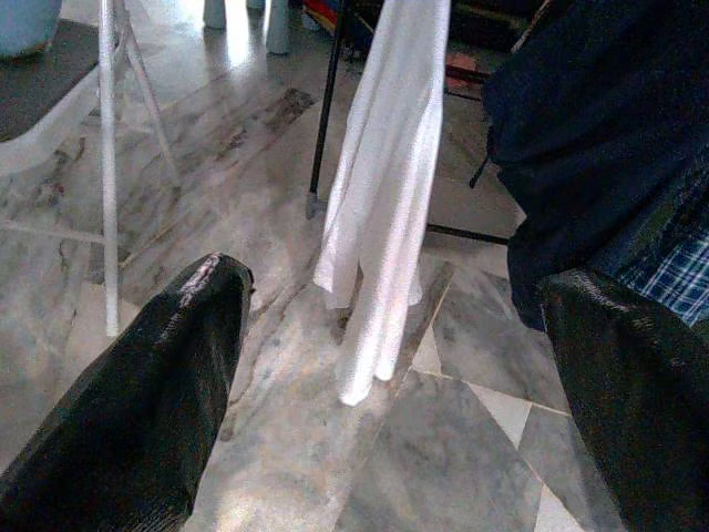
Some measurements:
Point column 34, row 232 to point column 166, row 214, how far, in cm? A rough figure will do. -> 26 centimeters
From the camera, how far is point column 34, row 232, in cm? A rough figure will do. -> 93 centimeters
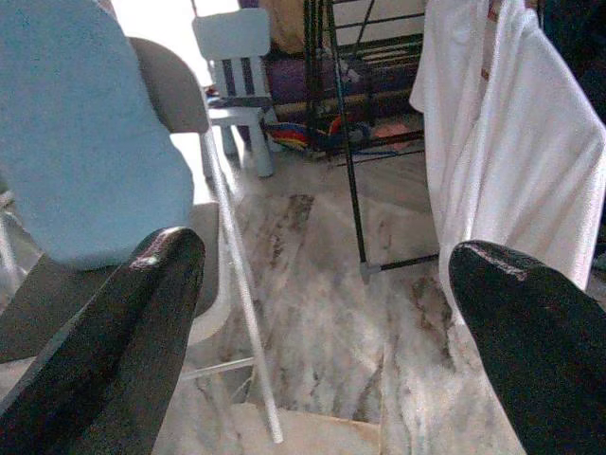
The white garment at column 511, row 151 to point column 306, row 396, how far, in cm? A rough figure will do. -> 68 centimeters
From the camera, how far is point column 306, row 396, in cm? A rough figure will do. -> 89 centimeters
